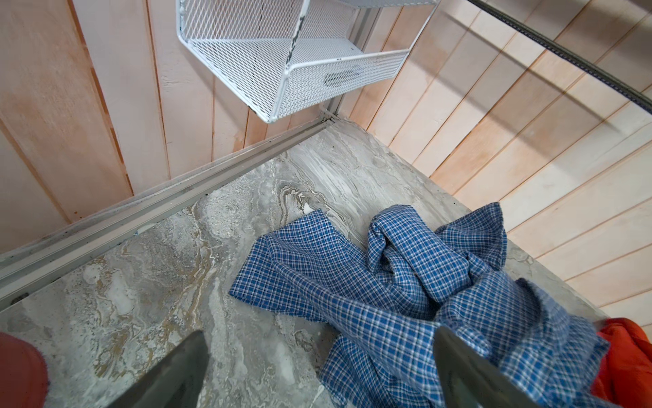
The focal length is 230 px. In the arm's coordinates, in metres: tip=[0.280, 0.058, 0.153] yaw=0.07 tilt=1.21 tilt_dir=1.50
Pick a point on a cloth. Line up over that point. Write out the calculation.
Cloth: at (426, 279)
Where the gripper would land: (260, 385)
Error right in the image: about 0.144 m
Error up in the image: about 0.079 m
Image right, in the arm's axes = (cos(yaw), sin(yaw)) = (cos(0.07), sin(0.07)) = (0.998, 0.070)
Image up, in the arm's axes = (-sin(yaw), cos(yaw)) = (-0.070, 0.998)
Move = error right * image right + error up * image up = 0.144 * (0.998, 0.070) + 0.079 * (-0.070, 0.998) = (0.138, 0.089) m
Target = tip + move = (0.280, 0.058) + (0.138, 0.089) = (0.418, 0.147) m
Length of the move = sqrt(0.138^2 + 0.089^2) = 0.164 m
Lined up before moving (within 0.02 m)? 0.164 >= 0.02, so no
